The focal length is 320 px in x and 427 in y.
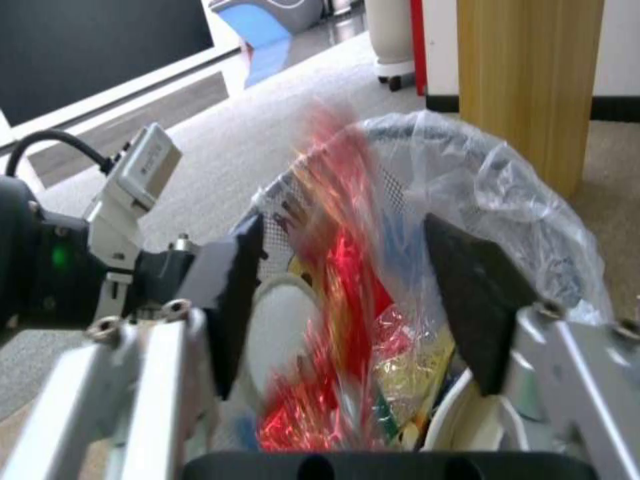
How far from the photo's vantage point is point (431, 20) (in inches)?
45.99

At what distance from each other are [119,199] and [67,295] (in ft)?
0.165

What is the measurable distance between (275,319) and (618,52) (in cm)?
102.7

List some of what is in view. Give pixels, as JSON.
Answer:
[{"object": "crinkled liner", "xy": [493, 199]}]

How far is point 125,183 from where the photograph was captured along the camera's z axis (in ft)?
0.658

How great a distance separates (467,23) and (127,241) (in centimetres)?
46.4

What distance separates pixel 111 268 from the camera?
19.8 cm

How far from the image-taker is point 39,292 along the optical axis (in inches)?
6.74

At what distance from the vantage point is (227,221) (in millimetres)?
1169

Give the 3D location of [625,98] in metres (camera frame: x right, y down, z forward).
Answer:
(0.783, -0.269, 0.823)

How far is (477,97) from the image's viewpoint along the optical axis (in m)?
0.481

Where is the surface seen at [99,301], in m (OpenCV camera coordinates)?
(-0.132, 0.028, 0.193)

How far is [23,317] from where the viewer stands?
167 mm

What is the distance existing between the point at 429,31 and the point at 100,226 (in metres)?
1.264

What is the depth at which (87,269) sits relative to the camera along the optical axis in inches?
7.42
